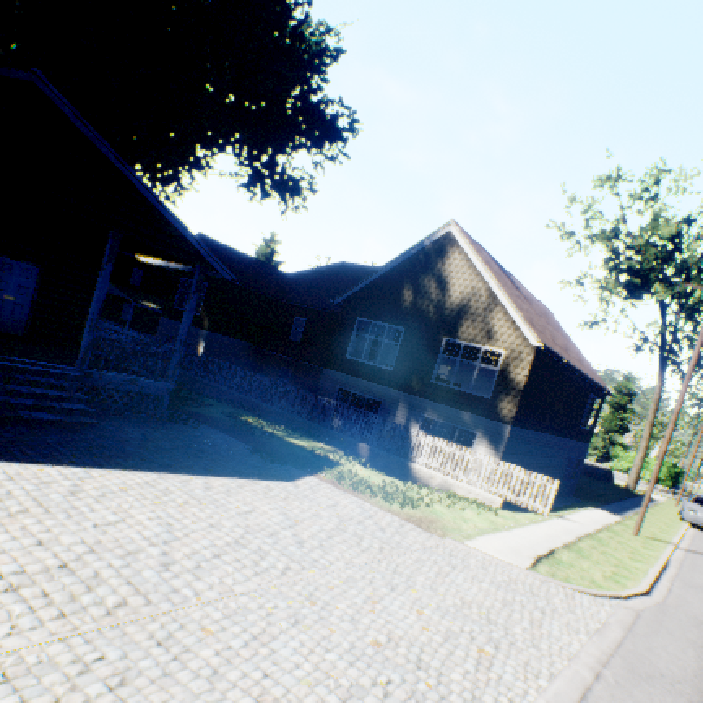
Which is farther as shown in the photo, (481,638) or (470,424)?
(470,424)

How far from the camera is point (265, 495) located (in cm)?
1037

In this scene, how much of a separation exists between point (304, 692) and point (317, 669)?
425mm

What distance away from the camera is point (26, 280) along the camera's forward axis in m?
16.4

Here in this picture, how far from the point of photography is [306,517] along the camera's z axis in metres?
9.72

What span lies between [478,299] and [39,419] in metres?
16.7

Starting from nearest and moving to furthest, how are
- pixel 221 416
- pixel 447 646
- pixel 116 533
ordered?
pixel 447 646 < pixel 116 533 < pixel 221 416

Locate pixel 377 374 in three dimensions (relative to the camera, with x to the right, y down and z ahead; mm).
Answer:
(1283, 1168, 24627)

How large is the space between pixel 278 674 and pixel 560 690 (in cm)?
351

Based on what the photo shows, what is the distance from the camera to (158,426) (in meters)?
14.0

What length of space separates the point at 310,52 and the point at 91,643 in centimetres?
3754

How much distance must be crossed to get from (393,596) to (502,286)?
17.1 metres

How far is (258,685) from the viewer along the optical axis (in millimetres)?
4384

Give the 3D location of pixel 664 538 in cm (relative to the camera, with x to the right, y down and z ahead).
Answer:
(1192, 710, 1860)

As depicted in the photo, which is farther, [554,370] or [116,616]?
[554,370]

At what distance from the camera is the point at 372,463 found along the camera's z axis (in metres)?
20.8

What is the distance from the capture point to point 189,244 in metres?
14.6

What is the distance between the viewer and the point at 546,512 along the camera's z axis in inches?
651

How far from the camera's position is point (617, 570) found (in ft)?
38.7

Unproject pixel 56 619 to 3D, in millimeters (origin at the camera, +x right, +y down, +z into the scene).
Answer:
(-2745, 2506, 4713)

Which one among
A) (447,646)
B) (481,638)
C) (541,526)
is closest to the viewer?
(447,646)

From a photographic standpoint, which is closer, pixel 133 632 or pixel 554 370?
pixel 133 632

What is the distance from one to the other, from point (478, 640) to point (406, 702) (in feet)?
6.73
